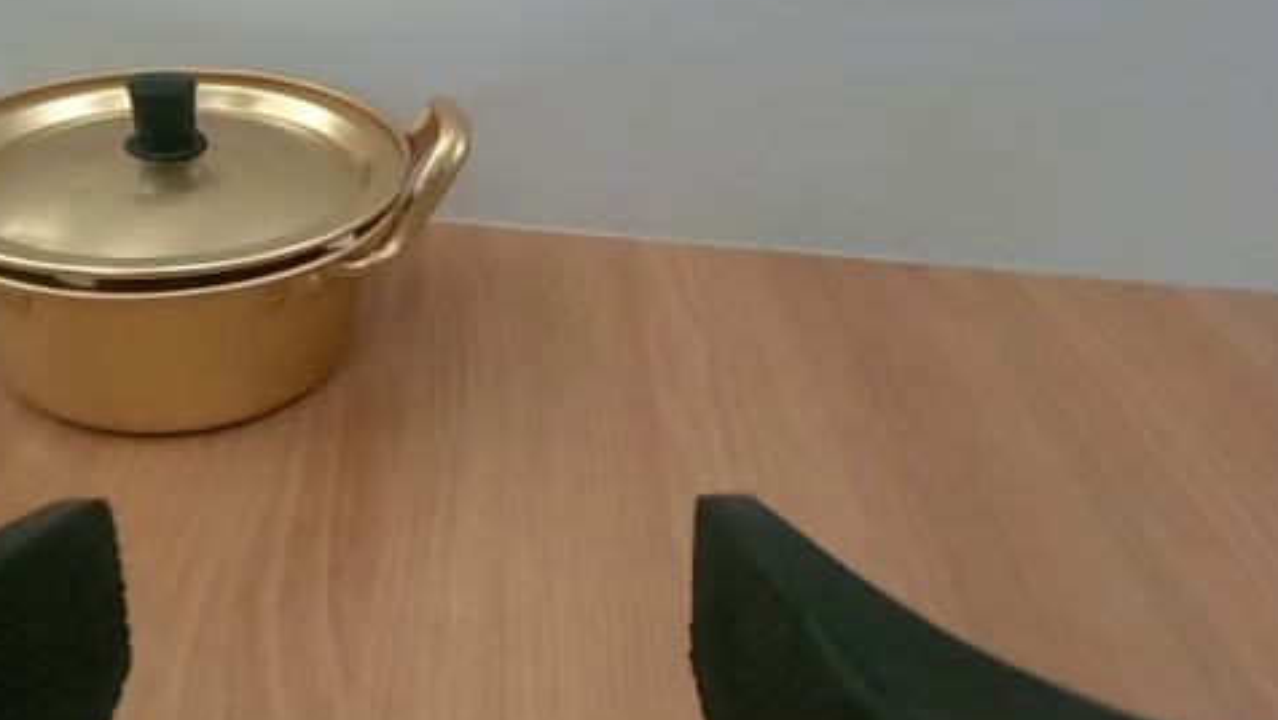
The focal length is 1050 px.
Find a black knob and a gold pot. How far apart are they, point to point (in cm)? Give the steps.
Black knob: at (162, 98), depth ≈ 35.1 cm
Gold pot: at (162, 240), depth ≈ 31.8 cm
Difference in the image plane ≈ 5.0 cm
Depth difference = 35.1 - 31.8 = 3.3 cm
Total distance = sqrt(difference in the image plane^2 + depth difference^2) = sqrt(5.0^2 + 3.3^2) = 6.0 cm
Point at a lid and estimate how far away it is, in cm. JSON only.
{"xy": [119, 173], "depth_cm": 35.2}
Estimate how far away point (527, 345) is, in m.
0.414
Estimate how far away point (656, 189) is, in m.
0.497
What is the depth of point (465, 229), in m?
0.491
